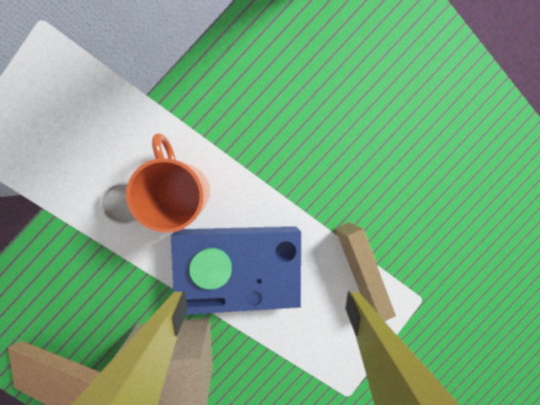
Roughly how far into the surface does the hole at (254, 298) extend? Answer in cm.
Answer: 0.5 cm
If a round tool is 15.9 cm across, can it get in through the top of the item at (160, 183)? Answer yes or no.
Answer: no
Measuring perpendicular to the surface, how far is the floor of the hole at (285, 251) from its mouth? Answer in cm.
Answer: 2.4 cm
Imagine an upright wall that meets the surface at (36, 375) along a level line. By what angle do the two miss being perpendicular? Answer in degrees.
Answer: 29°
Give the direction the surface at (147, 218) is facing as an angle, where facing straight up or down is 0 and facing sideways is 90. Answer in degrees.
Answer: 89°
